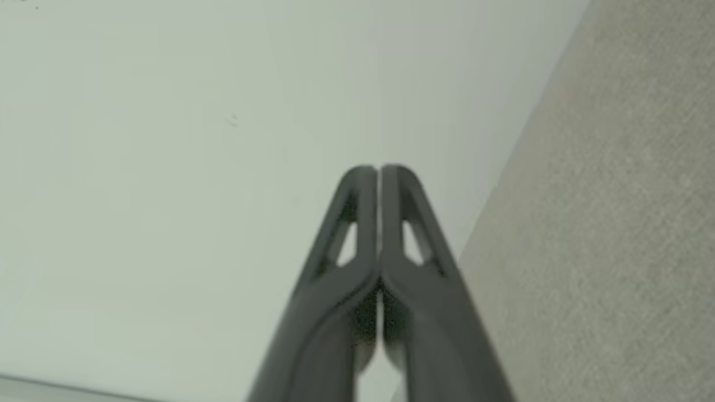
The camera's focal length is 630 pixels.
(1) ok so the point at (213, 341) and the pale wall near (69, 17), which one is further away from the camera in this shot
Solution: point at (213, 341)
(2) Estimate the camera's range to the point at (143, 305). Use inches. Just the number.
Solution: 38.0
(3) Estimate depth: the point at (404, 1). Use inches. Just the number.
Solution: 24.3
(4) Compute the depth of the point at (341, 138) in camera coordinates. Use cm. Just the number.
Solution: 73.6
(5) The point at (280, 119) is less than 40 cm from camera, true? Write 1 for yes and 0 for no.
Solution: 0
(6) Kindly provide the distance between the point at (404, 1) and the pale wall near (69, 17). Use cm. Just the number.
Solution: 35.8
